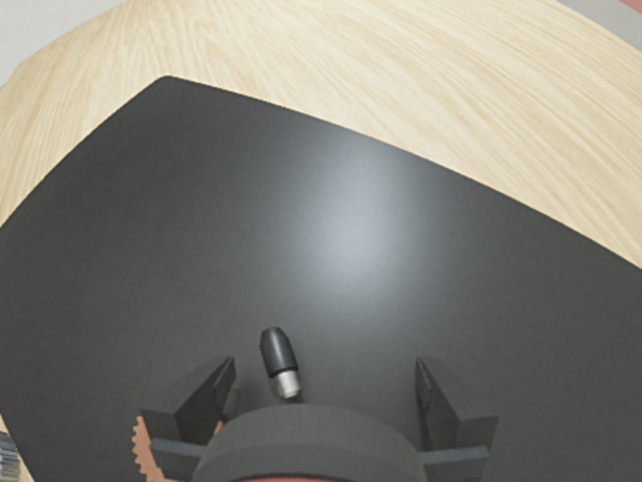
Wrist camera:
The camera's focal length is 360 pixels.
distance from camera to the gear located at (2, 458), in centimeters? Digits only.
14.0

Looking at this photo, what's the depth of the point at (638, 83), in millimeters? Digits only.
309

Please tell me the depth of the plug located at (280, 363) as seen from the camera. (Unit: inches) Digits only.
6.7

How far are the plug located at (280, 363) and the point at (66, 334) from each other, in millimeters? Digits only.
173

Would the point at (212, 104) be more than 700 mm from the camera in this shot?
no

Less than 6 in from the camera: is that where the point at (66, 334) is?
no

